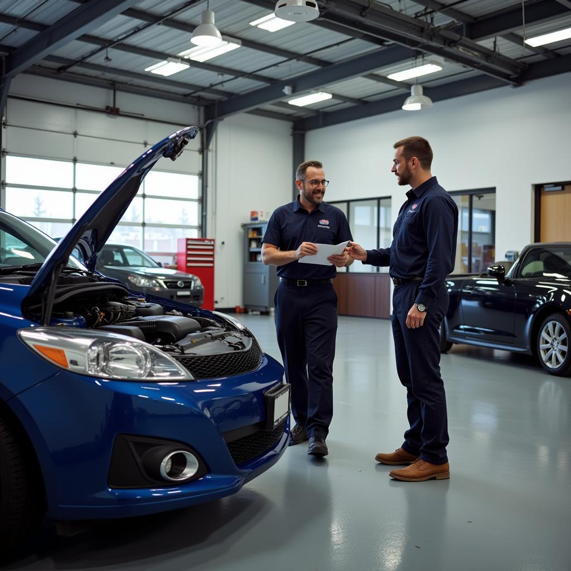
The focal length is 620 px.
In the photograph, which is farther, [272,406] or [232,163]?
[232,163]

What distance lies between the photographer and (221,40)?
777 cm

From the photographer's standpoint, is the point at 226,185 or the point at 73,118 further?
the point at 226,185

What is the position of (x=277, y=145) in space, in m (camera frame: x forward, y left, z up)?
(14.55, 0.19, 3.27)

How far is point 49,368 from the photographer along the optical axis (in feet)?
6.14

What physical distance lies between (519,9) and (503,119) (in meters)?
2.55

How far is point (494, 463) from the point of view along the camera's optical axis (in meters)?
3.20

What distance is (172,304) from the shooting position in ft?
9.80

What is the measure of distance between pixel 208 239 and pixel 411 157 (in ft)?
33.1

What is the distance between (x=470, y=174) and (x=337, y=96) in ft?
10.9

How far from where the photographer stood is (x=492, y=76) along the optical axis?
1057 centimetres

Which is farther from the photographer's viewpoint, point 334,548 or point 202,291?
point 202,291

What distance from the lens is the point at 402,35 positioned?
27.6ft

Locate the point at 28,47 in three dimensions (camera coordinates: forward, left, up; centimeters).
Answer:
(972, 401, 372)

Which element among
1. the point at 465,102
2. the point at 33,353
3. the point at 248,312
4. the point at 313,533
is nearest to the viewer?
the point at 33,353

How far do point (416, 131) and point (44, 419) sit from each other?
11395 millimetres

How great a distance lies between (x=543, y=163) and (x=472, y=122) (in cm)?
166

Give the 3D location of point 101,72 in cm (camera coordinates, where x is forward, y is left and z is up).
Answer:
(1154, 341, 395)

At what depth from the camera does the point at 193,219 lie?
531 inches

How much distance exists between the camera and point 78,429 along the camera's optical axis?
1854mm

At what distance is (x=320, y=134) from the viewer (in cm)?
1438

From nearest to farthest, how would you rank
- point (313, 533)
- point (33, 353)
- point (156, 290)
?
point (33, 353)
point (313, 533)
point (156, 290)

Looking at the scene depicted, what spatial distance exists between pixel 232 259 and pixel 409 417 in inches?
432
